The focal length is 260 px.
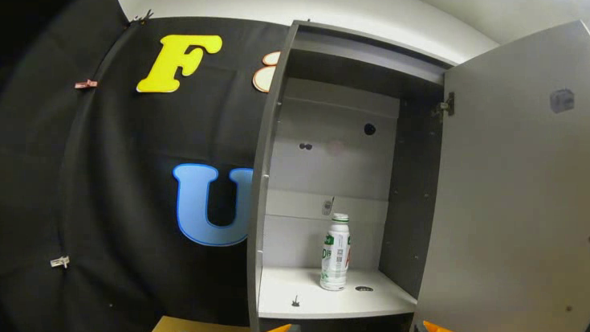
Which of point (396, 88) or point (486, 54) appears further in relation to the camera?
point (396, 88)

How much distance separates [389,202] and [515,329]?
0.55 meters

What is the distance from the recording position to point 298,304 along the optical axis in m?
0.45

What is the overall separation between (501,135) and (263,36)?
97.4 cm

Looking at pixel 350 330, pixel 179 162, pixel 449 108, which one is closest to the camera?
pixel 449 108

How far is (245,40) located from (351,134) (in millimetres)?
649

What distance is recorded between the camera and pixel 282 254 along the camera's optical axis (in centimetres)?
69.8

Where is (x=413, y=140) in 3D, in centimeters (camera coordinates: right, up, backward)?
(31.0, 8.6, -62.9)

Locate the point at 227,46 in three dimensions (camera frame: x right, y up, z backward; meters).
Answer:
(-0.299, 0.551, -0.922)

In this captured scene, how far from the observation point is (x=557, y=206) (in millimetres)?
186

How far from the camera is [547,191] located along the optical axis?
20.6 cm

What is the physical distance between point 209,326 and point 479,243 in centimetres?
94.8

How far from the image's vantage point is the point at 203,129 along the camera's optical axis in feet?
2.86

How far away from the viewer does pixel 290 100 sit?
0.75 m

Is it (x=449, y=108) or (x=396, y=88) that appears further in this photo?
(x=396, y=88)

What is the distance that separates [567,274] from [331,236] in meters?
0.48

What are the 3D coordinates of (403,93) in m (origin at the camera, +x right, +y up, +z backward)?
(0.299, 0.250, -0.676)

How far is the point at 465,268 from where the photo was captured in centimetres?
32.5

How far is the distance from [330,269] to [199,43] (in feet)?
3.41

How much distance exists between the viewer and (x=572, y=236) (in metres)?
0.15

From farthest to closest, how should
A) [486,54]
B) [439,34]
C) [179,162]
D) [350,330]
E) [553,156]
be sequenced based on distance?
[439,34]
[179,162]
[350,330]
[486,54]
[553,156]

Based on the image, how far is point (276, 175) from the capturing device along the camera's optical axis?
718 millimetres
